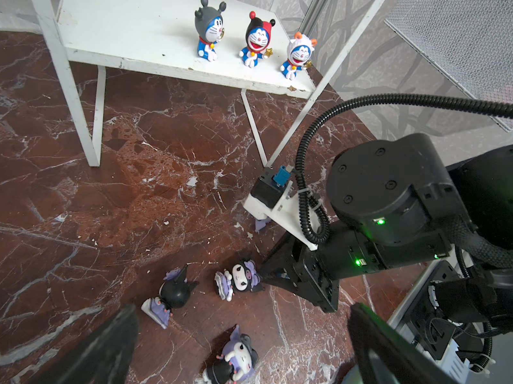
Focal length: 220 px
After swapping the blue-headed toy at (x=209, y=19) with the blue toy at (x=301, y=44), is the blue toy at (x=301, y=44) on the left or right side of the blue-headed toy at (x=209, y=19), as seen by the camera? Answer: Left
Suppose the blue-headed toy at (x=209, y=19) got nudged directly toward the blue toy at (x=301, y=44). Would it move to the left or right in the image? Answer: Right
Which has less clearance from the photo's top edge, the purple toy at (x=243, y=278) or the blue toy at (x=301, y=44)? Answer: The blue toy
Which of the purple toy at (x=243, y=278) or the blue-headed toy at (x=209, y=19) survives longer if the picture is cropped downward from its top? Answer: The purple toy
